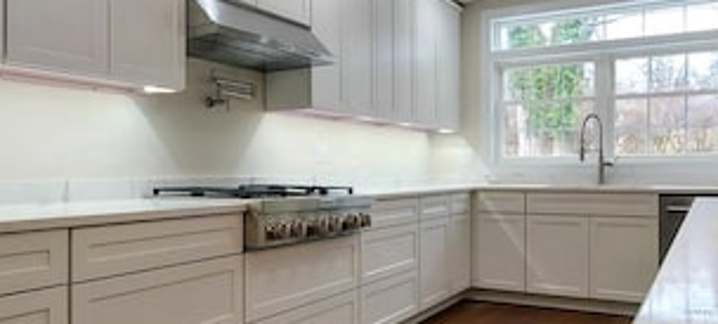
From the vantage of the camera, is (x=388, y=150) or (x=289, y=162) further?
(x=388, y=150)

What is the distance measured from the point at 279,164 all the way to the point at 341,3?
37.7 inches

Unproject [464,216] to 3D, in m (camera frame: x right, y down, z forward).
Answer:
(0.73, 0.38, 4.30)

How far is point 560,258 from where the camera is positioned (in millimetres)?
4095

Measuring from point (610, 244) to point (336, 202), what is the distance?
2.07 metres

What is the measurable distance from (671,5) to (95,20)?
3.88 metres

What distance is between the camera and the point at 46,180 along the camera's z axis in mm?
2323

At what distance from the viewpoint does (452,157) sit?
5152mm

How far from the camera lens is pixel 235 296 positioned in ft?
7.61

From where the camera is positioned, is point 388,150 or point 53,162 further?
point 388,150

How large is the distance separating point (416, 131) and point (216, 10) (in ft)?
8.66

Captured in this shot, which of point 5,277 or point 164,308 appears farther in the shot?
point 164,308

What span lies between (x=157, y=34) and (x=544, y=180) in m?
3.30

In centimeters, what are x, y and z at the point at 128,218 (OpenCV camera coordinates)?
(-70, 17, 192)

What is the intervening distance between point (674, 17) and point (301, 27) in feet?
9.36

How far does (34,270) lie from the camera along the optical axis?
1.67 m

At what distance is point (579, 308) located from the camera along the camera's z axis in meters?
4.12

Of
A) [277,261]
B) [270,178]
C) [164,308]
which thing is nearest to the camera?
[164,308]

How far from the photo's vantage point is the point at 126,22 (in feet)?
7.59

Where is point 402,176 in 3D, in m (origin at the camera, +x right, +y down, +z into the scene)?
(0.34, 0.11, 4.76)

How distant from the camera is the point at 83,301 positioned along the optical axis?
1.79 m

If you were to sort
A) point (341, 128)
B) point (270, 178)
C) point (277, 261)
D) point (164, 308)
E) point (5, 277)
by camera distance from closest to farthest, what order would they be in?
1. point (5, 277)
2. point (164, 308)
3. point (277, 261)
4. point (270, 178)
5. point (341, 128)

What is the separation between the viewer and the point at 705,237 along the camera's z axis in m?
1.13
